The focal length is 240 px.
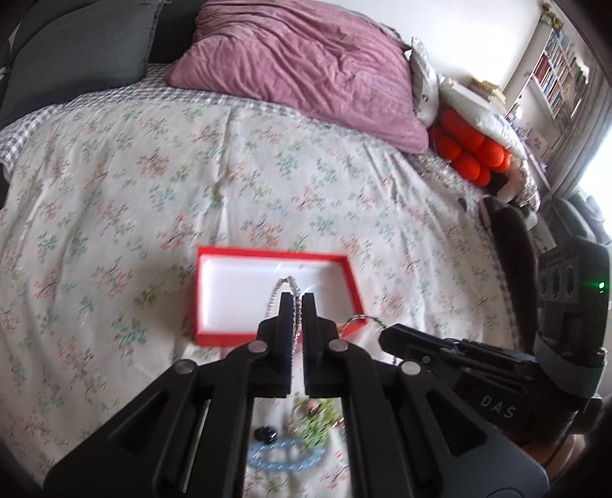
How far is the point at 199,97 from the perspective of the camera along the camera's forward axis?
1.401 ft

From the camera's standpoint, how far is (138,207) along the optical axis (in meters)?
0.272

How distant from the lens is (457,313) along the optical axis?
36.2 cm

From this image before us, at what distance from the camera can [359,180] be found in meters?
0.449

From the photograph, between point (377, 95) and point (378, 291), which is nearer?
point (378, 291)

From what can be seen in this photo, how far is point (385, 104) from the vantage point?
1.967ft

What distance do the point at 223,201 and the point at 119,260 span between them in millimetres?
170

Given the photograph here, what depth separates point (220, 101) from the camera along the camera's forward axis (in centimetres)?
43.2

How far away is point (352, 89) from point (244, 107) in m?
0.326

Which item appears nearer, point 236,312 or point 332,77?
point 236,312

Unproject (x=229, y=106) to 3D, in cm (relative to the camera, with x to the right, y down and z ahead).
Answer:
(-14.1, -28.5, 42.8)

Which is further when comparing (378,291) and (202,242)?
(378,291)

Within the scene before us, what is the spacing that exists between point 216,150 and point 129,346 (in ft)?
1.021

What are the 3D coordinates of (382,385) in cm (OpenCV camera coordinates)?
(2.8, 4.6, 6.2)

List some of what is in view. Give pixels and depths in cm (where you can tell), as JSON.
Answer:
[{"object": "orange plush", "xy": [467, 157], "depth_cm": 70.8}, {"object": "open red box", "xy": [233, 297], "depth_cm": 22.9}, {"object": "clear crystal bead bracelet", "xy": [273, 296]}, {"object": "purple pillow", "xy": [306, 68], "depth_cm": 50.2}]

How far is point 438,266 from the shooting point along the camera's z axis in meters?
0.422

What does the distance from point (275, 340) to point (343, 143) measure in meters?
0.498

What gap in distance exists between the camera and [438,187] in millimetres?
584
